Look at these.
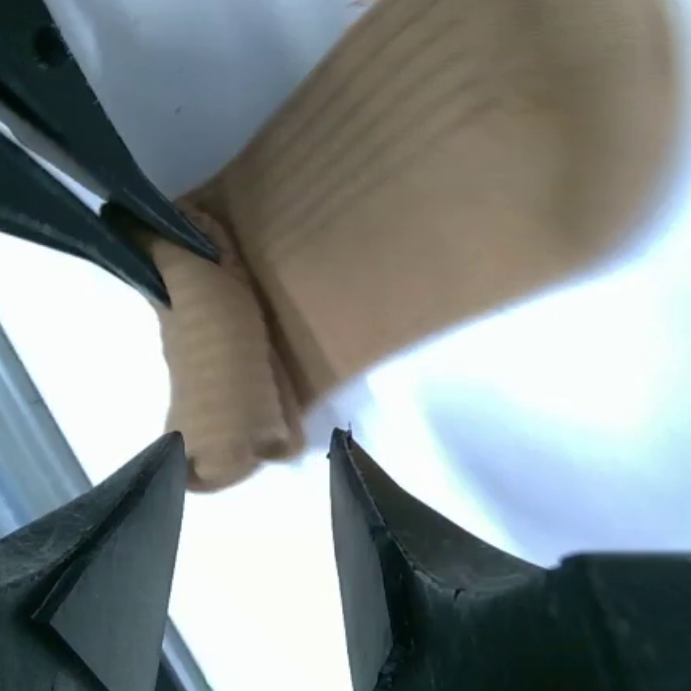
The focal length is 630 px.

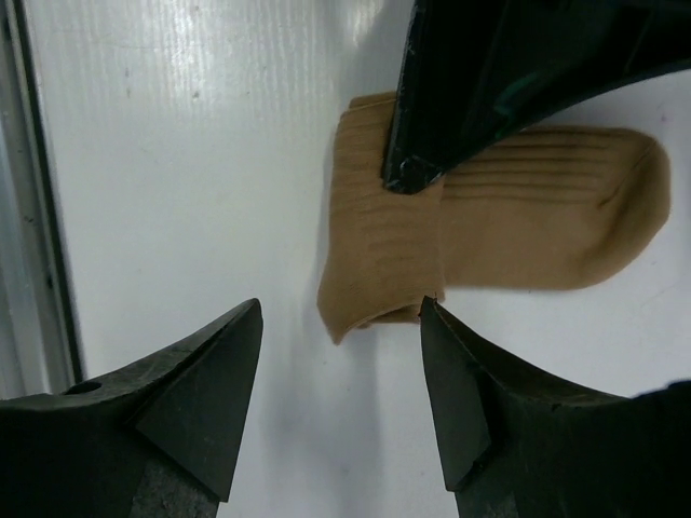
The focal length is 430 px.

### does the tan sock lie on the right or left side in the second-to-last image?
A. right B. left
A

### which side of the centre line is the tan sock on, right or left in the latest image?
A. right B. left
A

